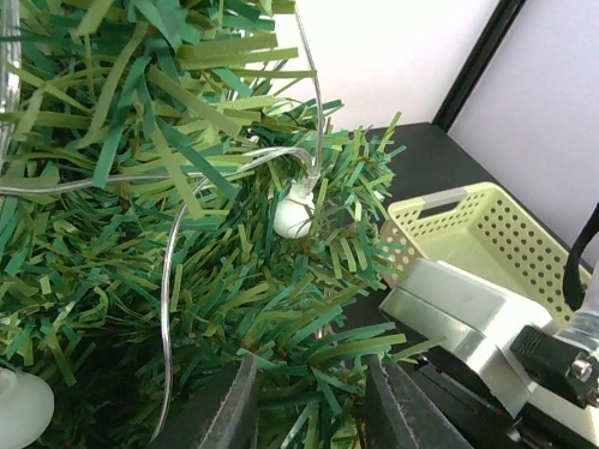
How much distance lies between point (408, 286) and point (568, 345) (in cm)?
4.8

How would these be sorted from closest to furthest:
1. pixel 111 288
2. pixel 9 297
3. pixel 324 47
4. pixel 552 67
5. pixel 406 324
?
pixel 9 297 < pixel 111 288 < pixel 406 324 < pixel 324 47 < pixel 552 67

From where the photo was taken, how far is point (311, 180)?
14.2 centimetres

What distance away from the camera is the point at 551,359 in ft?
0.397

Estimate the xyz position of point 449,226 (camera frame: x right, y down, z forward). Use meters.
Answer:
(0.207, 0.002, 0.644)

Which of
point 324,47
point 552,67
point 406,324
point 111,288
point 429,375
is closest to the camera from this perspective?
point 111,288

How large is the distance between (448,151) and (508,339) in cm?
77.7

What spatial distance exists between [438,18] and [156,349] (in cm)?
73.6

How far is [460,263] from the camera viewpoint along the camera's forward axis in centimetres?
62.3

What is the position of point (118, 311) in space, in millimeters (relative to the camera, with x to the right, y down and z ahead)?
(-49, 24, 128)

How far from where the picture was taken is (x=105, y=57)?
7.2 centimetres

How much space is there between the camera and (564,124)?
75.8cm

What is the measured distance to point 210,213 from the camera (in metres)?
0.133

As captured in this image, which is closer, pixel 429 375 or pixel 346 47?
pixel 429 375

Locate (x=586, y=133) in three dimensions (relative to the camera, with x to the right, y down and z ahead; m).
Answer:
(0.457, -0.144, 0.734)

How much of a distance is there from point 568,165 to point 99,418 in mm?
822

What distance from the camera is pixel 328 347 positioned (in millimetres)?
109

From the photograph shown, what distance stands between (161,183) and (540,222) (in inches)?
32.98

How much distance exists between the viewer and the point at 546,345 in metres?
0.123

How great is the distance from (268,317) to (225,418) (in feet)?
0.168

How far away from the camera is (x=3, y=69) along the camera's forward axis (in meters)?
0.071

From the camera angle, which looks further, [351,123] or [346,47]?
[351,123]

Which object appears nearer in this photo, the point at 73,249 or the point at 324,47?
the point at 73,249
